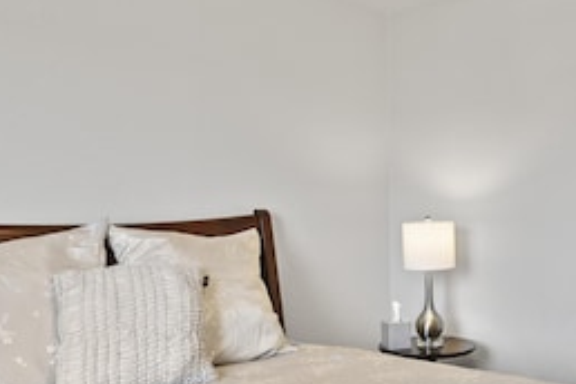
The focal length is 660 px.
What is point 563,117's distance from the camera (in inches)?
113

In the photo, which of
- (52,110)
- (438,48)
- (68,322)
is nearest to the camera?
(68,322)

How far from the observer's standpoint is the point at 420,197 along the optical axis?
3572 mm

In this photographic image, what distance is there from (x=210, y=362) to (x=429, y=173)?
71.7 inches

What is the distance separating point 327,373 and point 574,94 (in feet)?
5.64

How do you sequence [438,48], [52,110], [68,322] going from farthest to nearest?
[438,48]
[52,110]
[68,322]

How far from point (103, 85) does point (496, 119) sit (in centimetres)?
175

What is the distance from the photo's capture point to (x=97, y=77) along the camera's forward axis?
2.79 meters

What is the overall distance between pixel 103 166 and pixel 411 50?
178cm

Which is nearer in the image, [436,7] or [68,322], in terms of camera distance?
[68,322]

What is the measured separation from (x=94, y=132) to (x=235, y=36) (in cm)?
80

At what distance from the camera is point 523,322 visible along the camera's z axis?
3.01m

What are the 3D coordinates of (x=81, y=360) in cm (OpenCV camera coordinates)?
(-54, 47, 196)

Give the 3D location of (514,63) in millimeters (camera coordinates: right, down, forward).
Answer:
(1108, -630, 3115)

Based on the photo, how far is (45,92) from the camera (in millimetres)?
2683

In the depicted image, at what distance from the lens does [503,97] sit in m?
3.16

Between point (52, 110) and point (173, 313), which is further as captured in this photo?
point (52, 110)

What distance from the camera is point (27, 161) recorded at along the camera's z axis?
8.63ft

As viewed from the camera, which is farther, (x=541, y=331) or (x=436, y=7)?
(x=436, y=7)

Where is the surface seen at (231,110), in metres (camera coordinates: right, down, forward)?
(-0.23, -0.36, 3.15)

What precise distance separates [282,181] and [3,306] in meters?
1.54

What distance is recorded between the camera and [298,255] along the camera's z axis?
11.0ft

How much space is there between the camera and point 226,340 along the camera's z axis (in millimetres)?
2353
